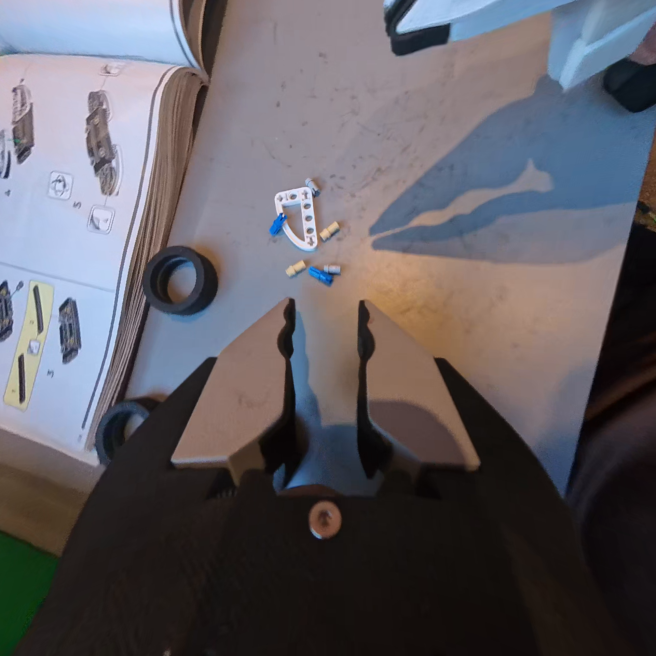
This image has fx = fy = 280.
Relative to the camera, the spot at 630,120 sits at a depth of 14.6 cm.
Looking through the camera, the spot at 49,198 is about 17.5 cm away.
In camera coordinates, the spot at 221,276 has a depth of 17.7 cm.
When the spot at 45,218 and the spot at 492,283 are compared by camera distance, the farther is the spot at 45,218.
